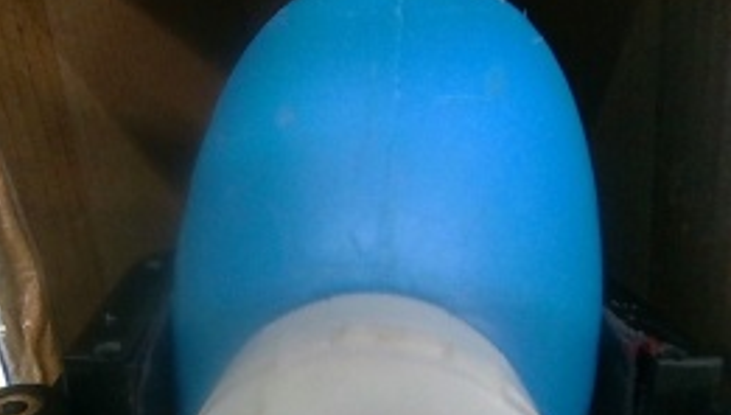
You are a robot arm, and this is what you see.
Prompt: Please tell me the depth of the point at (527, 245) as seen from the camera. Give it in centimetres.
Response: 7.7

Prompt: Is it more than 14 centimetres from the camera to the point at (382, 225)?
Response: no

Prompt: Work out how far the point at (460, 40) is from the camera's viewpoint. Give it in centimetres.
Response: 8.4

